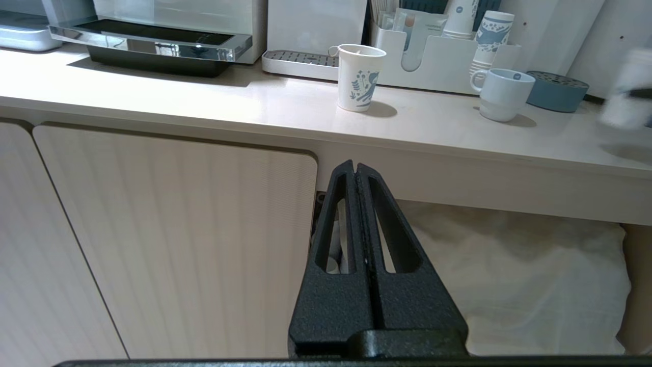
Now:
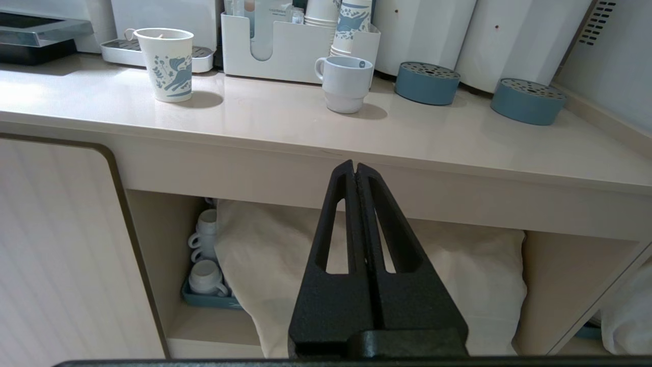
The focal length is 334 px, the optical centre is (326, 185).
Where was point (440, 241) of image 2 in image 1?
[554, 238]
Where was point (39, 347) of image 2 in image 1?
[185, 335]
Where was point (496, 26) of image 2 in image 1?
[621, 37]
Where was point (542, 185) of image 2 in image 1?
out of view
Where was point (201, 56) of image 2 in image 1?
hidden
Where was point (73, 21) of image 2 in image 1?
[240, 35]
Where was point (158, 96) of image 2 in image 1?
[346, 106]
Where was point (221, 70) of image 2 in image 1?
hidden
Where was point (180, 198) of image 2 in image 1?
hidden
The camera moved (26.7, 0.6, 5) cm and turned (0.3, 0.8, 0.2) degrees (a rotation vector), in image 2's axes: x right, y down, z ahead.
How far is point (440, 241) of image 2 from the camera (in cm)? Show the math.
Same point in image 1: (554, 238)
Lens distortion: small
With the camera's turn undone = (554, 238) rotated by (-0.3, -0.8, -0.2) degrees = (548, 239)
Parallax in x = 548 - 440 = 108 px
Pixels from centre = 548 - 326 = 222 px
Depth = (focal length · move right - pixels from centre · move ahead) / parallax = (334 · 26.7 - 222 · 5) / 108 = (8917.8 - 1110) / 108 = 7807.8 / 108 = 72.3 cm
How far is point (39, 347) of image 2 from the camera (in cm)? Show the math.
Same point in image 1: (185, 335)
Lens distortion: small
With the camera's turn undone = (185, 335) rotated by (-0.3, -0.8, -0.2) degrees = (180, 339)
Parallax in x = 180 - 39 = 141 px
Pixels from centre = 180 - 326 = -146 px
Depth = (focal length · move right - pixels from centre · move ahead) / parallax = (334 · 26.7 - (-146) · 5) / 141 = (8917.8 - (-730)) / 141 = 9647.8 / 141 = 68.4 cm
